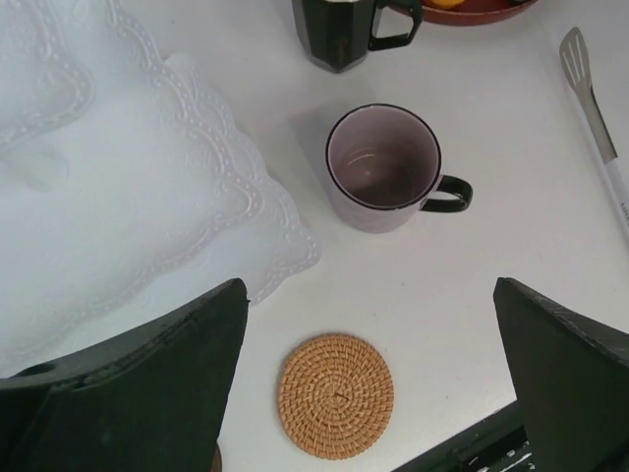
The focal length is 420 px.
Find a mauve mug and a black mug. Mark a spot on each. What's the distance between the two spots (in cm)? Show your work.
Mauve mug: at (383, 147), depth ~ 36.9 cm
Black mug: at (337, 24), depth ~ 35.2 cm
Offset across the image ~ 10.7 cm
Depth offset = 36.9 - 35.2 = 1.7 cm
Total distance = sqrt(offset across the image**2 + depth offset**2) = sqrt(10.7**2 + 1.7**2) = 10.8 cm
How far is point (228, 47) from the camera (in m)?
0.431
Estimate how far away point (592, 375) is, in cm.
8.4
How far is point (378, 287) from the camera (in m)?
0.385
